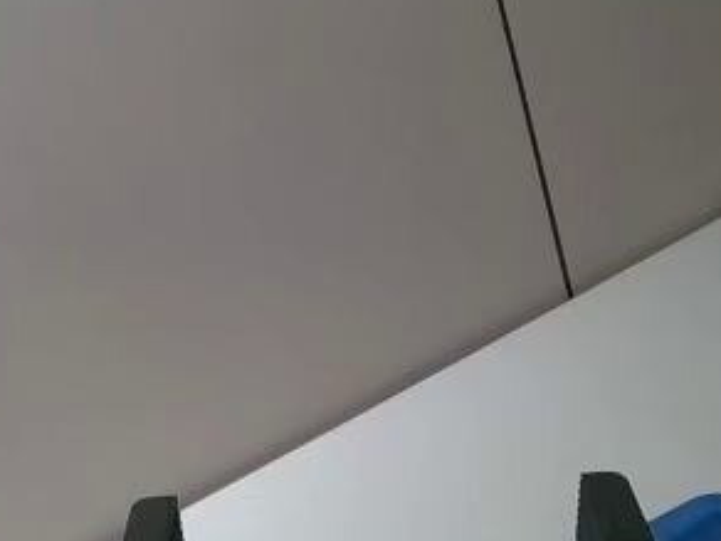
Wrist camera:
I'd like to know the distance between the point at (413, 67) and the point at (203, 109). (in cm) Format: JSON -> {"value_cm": 13.4}
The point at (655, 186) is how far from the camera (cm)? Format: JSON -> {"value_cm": 68.8}
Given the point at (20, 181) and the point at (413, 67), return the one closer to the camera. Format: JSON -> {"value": "point at (20, 181)"}
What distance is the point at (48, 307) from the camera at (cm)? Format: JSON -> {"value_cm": 50.6}
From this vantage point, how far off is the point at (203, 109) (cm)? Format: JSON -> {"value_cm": 52.7}
